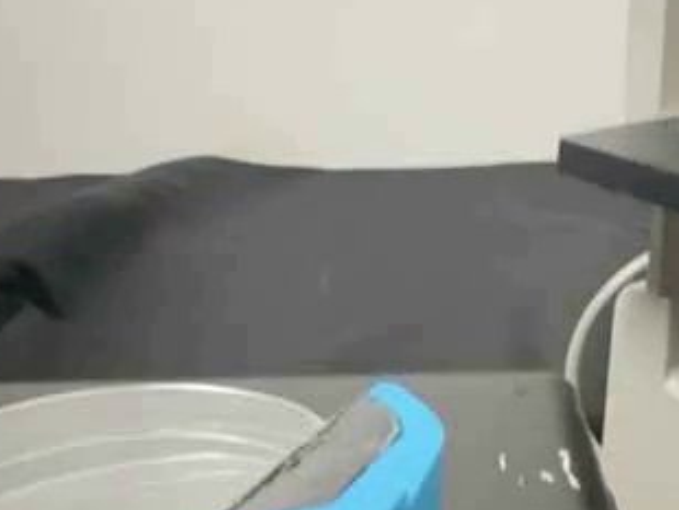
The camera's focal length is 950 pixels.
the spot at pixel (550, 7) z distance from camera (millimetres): 1022
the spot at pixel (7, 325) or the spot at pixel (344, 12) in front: spot at pixel (7, 325)
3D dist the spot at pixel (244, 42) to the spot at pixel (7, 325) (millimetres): 535
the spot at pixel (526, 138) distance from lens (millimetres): 1070
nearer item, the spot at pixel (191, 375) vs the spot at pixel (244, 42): spot at pixel (191, 375)
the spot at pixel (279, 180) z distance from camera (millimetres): 1043
